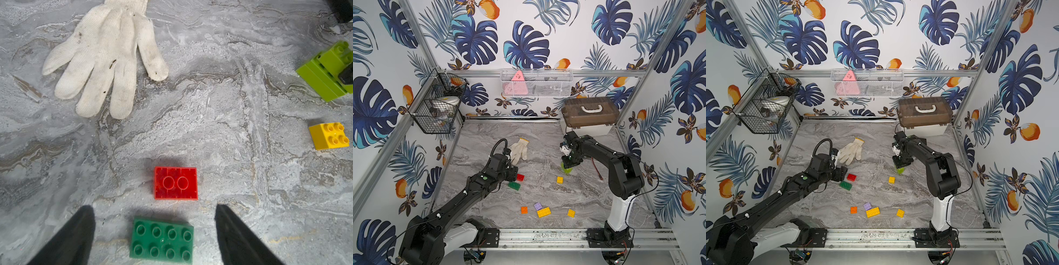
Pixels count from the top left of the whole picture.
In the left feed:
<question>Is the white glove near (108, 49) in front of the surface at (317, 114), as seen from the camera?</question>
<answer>yes</answer>
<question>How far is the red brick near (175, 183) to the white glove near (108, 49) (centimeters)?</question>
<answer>18.7 centimeters</answer>
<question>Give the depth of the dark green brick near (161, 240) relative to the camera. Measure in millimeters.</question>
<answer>194 millimeters</answer>
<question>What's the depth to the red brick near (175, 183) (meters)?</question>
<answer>0.208 meters</answer>
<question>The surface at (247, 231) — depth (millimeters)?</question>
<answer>81 millimeters</answer>
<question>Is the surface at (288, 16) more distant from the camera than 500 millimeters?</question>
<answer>no</answer>
